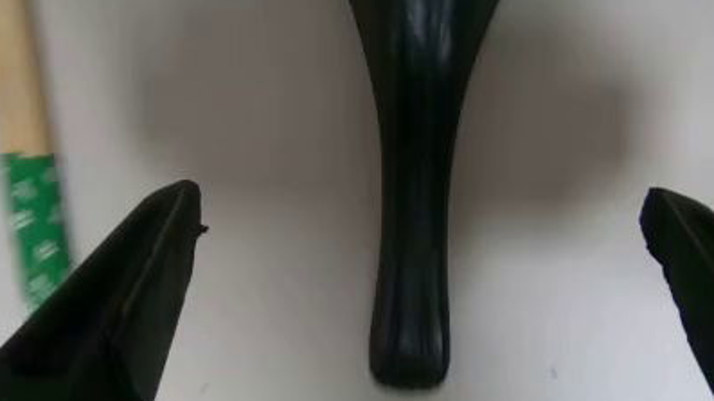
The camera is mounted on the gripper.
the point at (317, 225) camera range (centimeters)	17
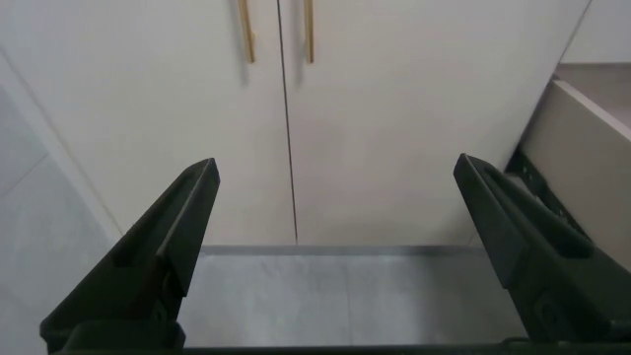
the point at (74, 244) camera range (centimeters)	62
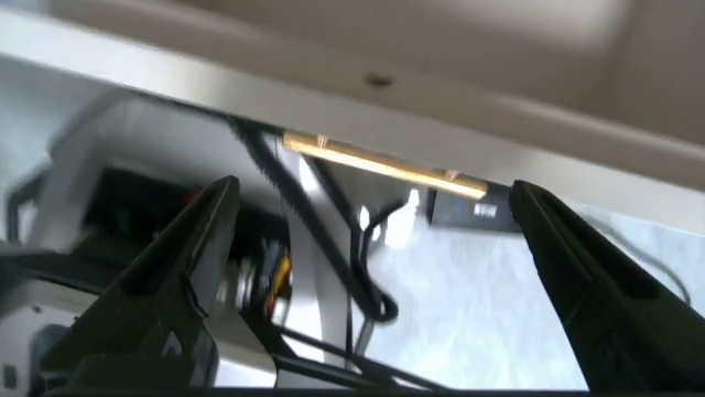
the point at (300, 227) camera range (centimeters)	48
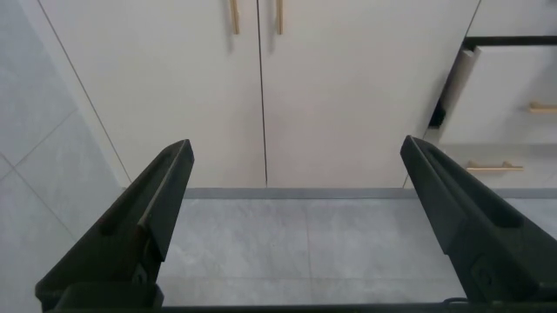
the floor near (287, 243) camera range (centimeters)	86
